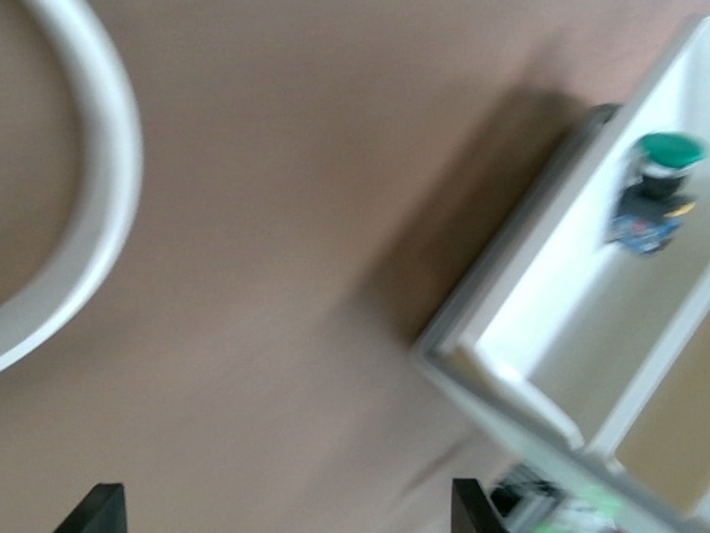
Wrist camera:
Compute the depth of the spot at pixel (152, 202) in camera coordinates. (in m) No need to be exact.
About 0.23 m.
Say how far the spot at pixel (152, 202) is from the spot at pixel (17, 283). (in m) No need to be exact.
About 0.06 m.
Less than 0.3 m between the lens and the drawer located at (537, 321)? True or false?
False.
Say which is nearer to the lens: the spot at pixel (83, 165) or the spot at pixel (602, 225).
The spot at pixel (83, 165).
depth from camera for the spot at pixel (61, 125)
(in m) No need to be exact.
About 0.19 m.
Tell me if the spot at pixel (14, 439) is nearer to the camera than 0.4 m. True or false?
True.
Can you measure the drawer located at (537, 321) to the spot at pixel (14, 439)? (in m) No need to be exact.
About 0.35 m.
